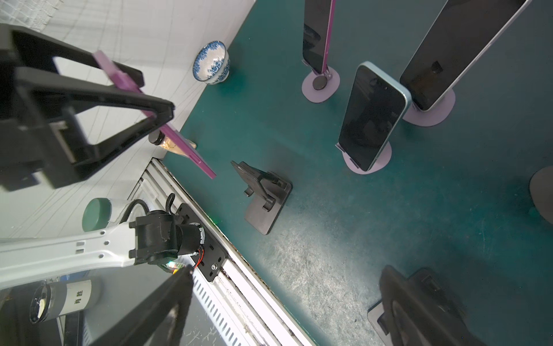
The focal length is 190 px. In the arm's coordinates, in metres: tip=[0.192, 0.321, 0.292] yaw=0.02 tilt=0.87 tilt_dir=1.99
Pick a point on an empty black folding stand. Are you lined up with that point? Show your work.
Empty black folding stand: pixel (263, 195)
Going straight down, the gripper lands at: (351, 250)
Gap right in the picture ~ -0.136 m
Gap up in the picture ~ 0.087 m
Picture right, in the arm's axes = (cos(yaw), sin(yaw)) = (cos(0.02), sin(0.02)) = (1.000, 0.020)
Picture up, in the arm's axes = (-sin(yaw), cos(yaw)) = (-0.020, 1.000)
Move = gap right * picture right + gap up * picture up = -0.136 * (1.000, 0.020) + 0.087 * (-0.020, 1.000) = (-0.138, 0.084) m
New position = tip + move = (0.192, 0.321) + (-0.138, 0.084) = (0.054, 0.405) m
Distance to move = sqrt((-0.138)**2 + 0.084**2) = 0.162 m
Lined up (within 0.02 m)? 0.162 >= 0.02, so no
